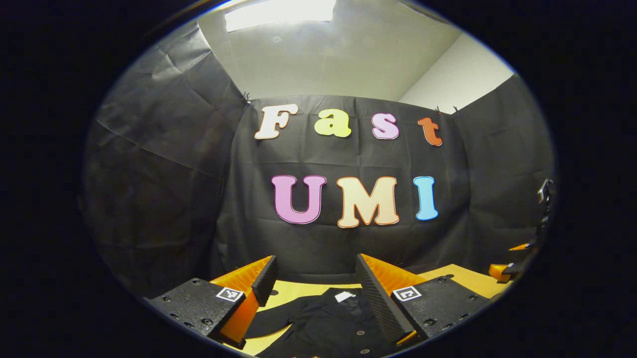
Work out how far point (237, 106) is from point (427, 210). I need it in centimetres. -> 139.8
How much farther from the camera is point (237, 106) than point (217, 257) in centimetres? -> 21.8
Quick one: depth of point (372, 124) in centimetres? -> 88.7
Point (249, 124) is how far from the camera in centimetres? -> 94.0
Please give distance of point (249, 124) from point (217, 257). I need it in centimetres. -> 98.4
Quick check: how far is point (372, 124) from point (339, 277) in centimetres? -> 102.8
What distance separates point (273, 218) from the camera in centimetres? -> 78.3
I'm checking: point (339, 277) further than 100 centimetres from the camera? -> no
